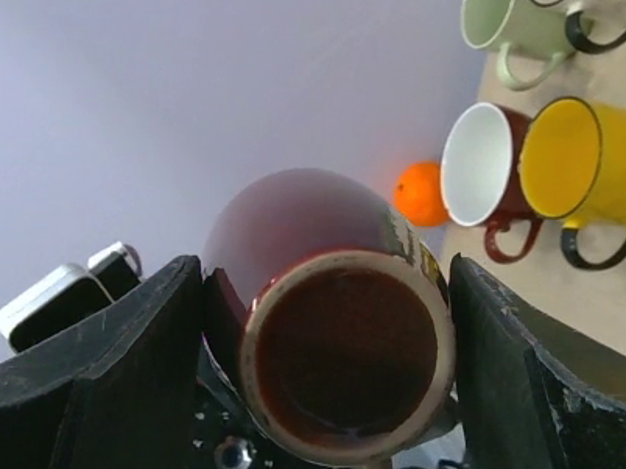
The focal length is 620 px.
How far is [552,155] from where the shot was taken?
1.504 ft

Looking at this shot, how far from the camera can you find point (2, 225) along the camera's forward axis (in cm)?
63.5

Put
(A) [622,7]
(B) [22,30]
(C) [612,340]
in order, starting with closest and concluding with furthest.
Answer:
(A) [622,7] < (C) [612,340] < (B) [22,30]

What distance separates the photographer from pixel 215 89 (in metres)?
0.648

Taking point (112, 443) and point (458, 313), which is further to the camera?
point (458, 313)

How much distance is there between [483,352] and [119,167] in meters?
0.597

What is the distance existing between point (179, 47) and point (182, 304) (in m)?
0.561

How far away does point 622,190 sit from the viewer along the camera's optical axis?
1.297ft

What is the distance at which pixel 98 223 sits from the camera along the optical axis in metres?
0.659

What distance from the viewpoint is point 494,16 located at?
552mm

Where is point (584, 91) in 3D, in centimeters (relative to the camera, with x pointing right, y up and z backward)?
(23.9, 12.6, -52.2)

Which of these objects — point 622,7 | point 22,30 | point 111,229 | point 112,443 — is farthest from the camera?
point 111,229

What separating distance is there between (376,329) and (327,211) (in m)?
0.025

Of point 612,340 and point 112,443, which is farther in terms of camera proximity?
point 612,340

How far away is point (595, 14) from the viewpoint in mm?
436

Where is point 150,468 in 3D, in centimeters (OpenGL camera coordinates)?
(-2.5, -3.6, -9.7)

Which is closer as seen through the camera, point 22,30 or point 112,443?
point 112,443

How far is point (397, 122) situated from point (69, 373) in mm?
658

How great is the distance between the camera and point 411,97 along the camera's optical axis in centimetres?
70.3

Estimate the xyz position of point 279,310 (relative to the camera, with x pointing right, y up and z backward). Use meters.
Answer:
(-0.006, -0.013, -0.108)

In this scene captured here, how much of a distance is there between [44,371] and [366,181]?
25.66 inches

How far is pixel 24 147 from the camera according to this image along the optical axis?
0.618m
